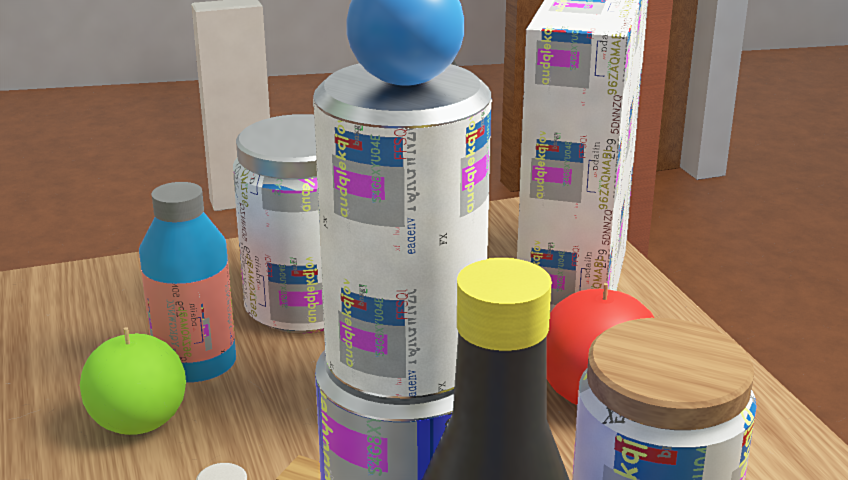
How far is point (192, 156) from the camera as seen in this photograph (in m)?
3.373

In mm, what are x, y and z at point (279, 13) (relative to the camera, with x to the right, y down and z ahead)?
(-494, -775, 3921)

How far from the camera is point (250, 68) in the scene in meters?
2.898

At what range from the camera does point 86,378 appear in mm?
653

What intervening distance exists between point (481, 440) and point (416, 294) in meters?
0.072

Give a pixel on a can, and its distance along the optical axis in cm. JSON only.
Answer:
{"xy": [399, 224], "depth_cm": 41.5}

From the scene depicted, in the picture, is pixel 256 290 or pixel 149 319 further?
pixel 256 290

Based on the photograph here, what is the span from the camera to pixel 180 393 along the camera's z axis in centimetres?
66.6

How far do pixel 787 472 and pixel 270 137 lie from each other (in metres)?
0.376

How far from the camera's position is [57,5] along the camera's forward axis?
3.787 meters

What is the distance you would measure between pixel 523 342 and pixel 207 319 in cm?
38.5

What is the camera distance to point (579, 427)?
536 mm

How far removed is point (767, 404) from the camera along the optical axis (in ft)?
2.301

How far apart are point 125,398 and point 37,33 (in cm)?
345.4

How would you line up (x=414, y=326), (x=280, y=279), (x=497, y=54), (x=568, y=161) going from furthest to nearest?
1. (x=497, y=54)
2. (x=280, y=279)
3. (x=568, y=161)
4. (x=414, y=326)

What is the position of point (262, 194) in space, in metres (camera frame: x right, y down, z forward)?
(-0.102, -0.029, 0.727)

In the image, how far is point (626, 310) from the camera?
670mm

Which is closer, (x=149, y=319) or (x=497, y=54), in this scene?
(x=149, y=319)

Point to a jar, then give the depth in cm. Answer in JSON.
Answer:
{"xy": [664, 404], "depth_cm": 49.3}
